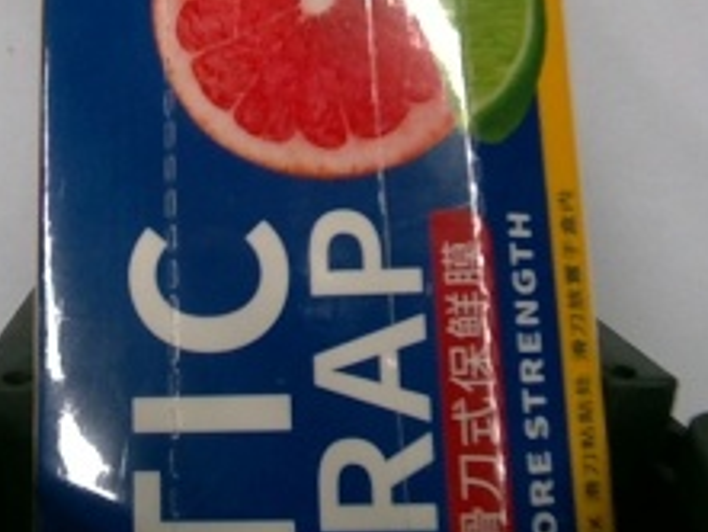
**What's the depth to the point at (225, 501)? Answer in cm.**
The depth is 5.2 cm.

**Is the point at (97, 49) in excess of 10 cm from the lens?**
no

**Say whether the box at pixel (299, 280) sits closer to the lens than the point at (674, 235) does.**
yes

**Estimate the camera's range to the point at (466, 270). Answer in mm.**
The depth is 57 mm.

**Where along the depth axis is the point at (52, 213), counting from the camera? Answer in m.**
About 0.053 m.

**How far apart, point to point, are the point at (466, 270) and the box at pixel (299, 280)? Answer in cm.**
Approximately 1.3 cm.

